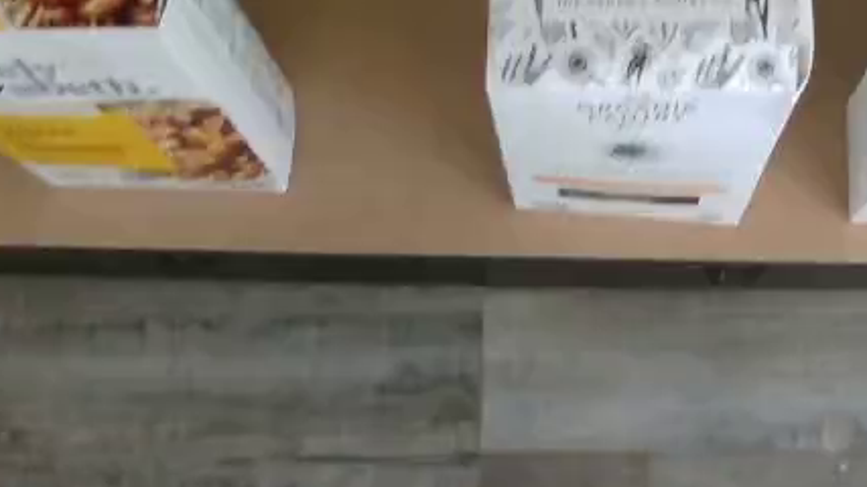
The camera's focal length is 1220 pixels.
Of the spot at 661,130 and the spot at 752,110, the spot at 752,110 is higher.
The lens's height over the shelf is 63.4 centimeters.
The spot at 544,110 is 15.9 centimeters above the shelf.
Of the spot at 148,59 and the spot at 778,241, the spot at 778,241 is lower.
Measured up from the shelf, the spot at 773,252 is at 0.0 centimeters.
